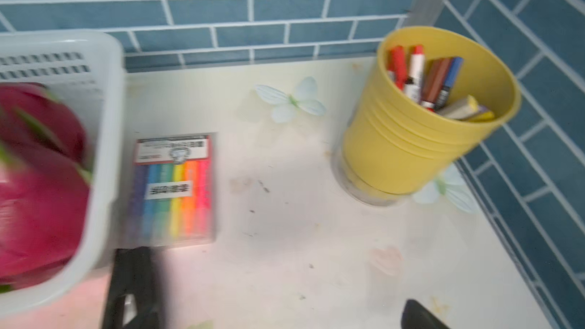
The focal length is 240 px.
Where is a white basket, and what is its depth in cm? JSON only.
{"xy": [74, 61], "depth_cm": 29.1}
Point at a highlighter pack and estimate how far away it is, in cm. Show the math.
Location: (171, 212)
Edge pixels: (168, 137), (170, 245)
Apparent size = √((170 - 168)² + (245 - 137)²) = 108 px
True size ≈ 13.9 cm
Distance from the camera = focal length · true size / apparent size = 240 · 13.9 / 108 = 30.9 cm
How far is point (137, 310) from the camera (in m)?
0.225
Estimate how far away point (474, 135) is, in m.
0.195
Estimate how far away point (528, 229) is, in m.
0.321
